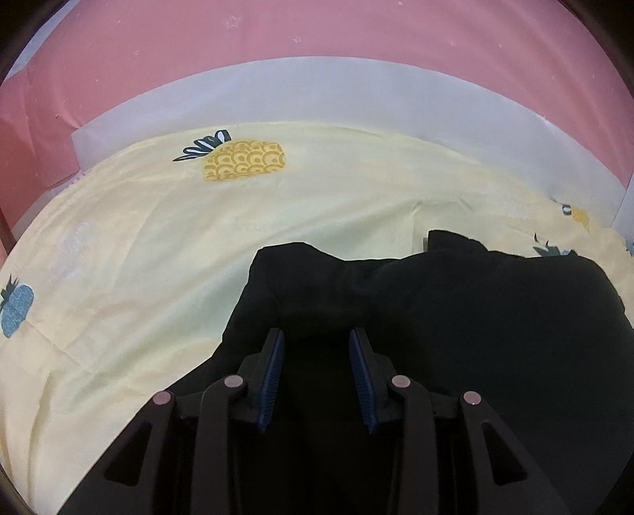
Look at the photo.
> distance camera pixel 182,241
Measure in cm. Roughly is fine. Write numbers in words.
Twenty centimetres
> Which one's nearer, pixel 306,400 or pixel 188,133?
Pixel 306,400
> Work out which of pixel 327,82 and pixel 163,120 is closer to the camera.
Pixel 327,82
> Pixel 427,202 is it farther from camera than pixel 328,359?
Yes
> distance from pixel 328,359 to pixel 188,133, in cm? Roughly is fine. Write numbers in words.
Forty-five centimetres
